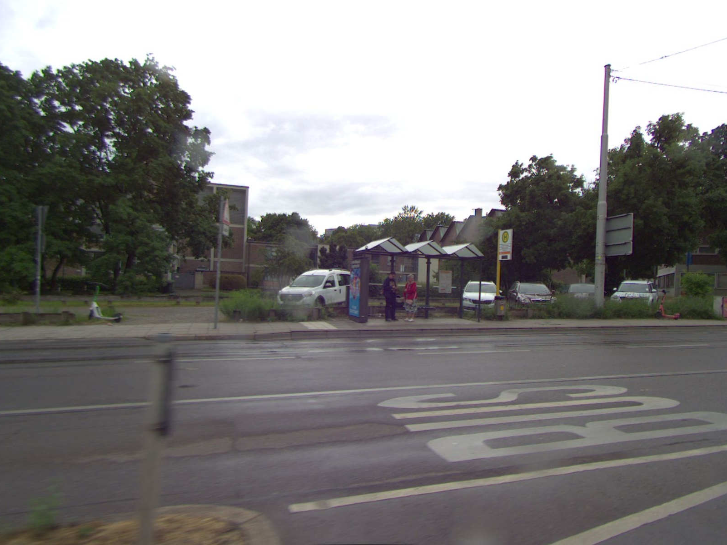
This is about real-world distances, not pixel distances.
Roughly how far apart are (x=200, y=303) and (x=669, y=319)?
833 inches

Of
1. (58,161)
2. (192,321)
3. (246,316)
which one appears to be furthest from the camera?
(58,161)

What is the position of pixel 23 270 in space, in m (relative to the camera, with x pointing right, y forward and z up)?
(-20.13, 26.76, 0.12)

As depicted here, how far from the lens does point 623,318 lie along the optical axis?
17.7m

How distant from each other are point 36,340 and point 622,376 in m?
12.4

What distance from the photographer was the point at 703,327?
55.1 ft

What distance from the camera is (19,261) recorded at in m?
26.9

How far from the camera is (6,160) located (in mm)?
30397

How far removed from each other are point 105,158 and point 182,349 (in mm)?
28758

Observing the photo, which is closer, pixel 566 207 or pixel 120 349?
pixel 120 349

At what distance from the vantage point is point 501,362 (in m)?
8.55

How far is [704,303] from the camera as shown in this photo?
20.5 metres

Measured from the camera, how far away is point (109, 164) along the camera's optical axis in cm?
3281

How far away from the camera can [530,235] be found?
3559cm

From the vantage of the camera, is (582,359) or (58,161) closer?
(582,359)

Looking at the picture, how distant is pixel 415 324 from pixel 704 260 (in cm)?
5116

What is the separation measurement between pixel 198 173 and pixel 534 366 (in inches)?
1300

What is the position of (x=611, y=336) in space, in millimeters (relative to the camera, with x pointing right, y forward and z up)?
(7440, 13328, -1853)

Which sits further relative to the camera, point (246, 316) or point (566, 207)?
point (566, 207)

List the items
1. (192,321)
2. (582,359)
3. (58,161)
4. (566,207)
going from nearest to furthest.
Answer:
(582,359)
(192,321)
(58,161)
(566,207)

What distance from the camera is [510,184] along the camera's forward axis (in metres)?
37.1

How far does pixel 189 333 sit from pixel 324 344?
374cm

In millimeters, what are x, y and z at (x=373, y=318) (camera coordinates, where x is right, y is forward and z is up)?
(368, 16118, -1584)
